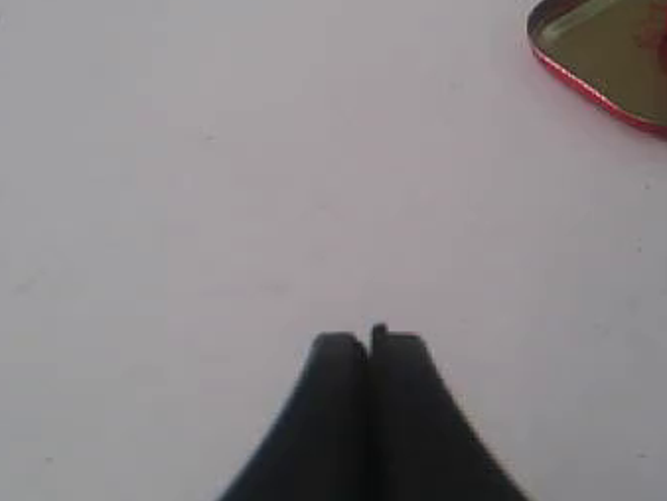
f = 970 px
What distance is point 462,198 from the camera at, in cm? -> 29.9cm from the camera.
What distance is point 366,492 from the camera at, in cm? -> 9.2cm from the camera.
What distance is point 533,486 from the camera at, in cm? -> 23.7cm from the camera.
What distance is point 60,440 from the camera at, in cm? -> 24.8cm from the camera.
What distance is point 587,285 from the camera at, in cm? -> 27.6cm from the camera.
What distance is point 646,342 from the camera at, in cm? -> 26.4cm from the camera.
